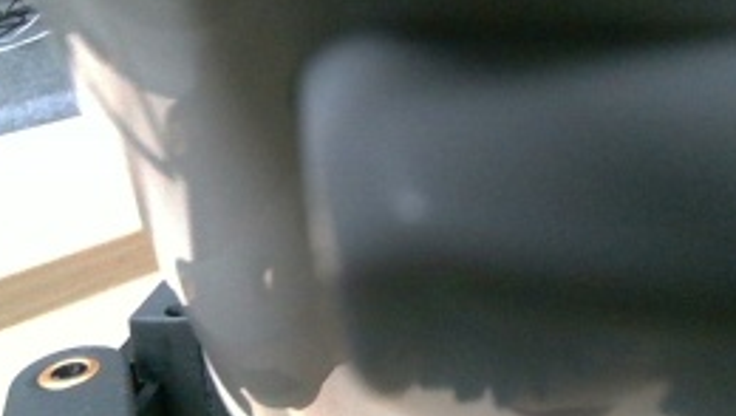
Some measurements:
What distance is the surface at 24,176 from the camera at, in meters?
0.398 meters

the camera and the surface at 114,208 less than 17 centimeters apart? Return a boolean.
false

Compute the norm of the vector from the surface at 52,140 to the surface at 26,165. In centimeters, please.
2.8 centimeters

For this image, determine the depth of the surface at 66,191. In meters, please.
0.386 meters

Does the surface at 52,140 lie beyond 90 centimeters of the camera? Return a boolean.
false

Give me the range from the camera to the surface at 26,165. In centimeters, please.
40.5 centimeters

